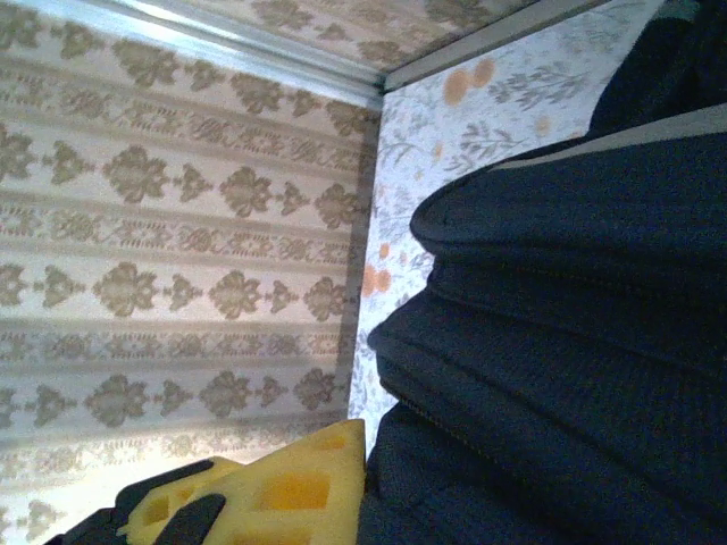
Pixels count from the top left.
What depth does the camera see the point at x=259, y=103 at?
59.5 cm
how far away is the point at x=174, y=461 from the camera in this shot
59.8 cm
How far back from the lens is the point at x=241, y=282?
61.4 cm
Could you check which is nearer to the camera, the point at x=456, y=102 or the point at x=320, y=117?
the point at x=456, y=102
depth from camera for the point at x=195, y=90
55.5 cm
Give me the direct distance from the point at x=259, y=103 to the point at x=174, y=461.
49.8 cm
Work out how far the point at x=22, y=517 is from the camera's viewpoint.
51.8 cm
